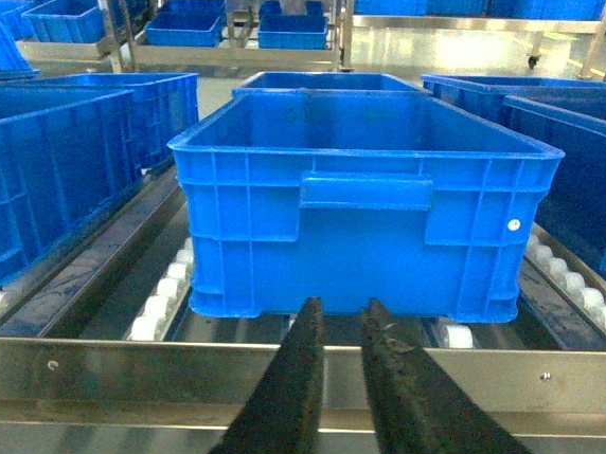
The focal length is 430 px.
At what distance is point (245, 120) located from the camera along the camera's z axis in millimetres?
701

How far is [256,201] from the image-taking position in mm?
351

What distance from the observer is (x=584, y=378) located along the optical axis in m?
0.357

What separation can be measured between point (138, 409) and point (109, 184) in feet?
1.359

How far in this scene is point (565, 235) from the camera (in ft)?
1.936

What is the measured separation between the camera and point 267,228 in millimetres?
362

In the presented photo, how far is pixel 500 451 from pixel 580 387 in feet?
1.251

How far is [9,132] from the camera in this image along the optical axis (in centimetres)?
42.8

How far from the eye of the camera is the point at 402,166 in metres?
0.330

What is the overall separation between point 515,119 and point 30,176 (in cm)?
69.8

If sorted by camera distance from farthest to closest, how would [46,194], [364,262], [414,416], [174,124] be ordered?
[174,124] → [46,194] → [364,262] → [414,416]

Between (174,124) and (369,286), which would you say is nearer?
(369,286)

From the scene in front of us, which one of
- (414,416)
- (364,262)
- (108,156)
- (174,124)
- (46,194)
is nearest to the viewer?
(414,416)

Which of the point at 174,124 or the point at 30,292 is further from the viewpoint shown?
the point at 174,124

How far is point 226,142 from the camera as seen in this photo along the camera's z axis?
1.765ft

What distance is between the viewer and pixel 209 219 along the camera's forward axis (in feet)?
1.195

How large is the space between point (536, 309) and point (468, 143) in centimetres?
22.5

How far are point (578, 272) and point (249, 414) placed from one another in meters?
0.558

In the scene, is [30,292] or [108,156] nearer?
[30,292]

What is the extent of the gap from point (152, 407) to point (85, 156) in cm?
38.0

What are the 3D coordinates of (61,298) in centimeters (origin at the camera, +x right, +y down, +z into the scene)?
(-24.3, 7.3, 42.2)

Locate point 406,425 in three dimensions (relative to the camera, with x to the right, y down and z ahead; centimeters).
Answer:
(1.6, 3.1, 6.5)

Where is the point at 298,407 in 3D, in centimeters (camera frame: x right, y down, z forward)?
(-0.1, 3.0, 6.9)
